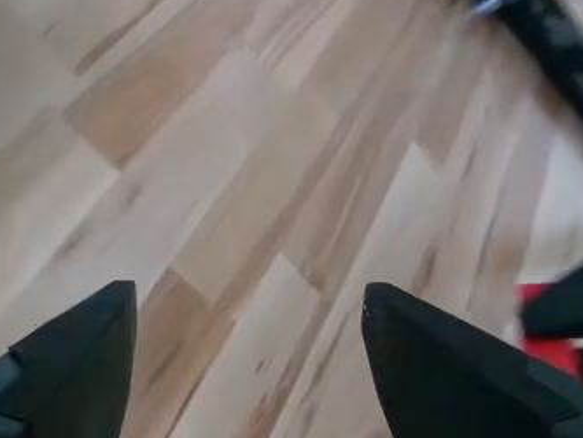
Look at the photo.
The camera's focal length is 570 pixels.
Query: How far is the surface at 456,27 from me, looking through this camera? Use a full sentence.
Result: Seen from the camera, the surface at 456,27 lies at a depth of 46.8cm.
Query: How far is the surface at 249,91 from me, looking through this camera? Use a full sentence.
Result: Seen from the camera, the surface at 249,91 lies at a depth of 31.2cm.
Query: How far is the surface at 205,42 from me, looking through this camera? Use a full sentence.
Result: Seen from the camera, the surface at 205,42 lies at a depth of 30.1cm.
Query: How far is the surface at 316,312 from me, looking through this camera? Use a full sentence.
Result: Seen from the camera, the surface at 316,312 lies at a depth of 30.1cm.
Query: How far is the surface at 83,221 from me, looking through this camera? Use a full sentence.
Result: Seen from the camera, the surface at 83,221 lies at a depth of 23.2cm.
Query: How far is the surface at 401,319 from me, looking through this camera? Use a full sentence.
Result: Seen from the camera, the surface at 401,319 lies at a depth of 9.4cm.
Query: Say the depth of the surface at 270,367. Use a full sentence.
Result: From where the picture was taken, the surface at 270,367 is about 27.4cm away.
Query: Estimate the true distance between the surface at 270,367 and the surface at 249,91. Use a full sentence.
Result: In the real scene, the surface at 270,367 and the surface at 249,91 are separated by 14.6cm, point to point.
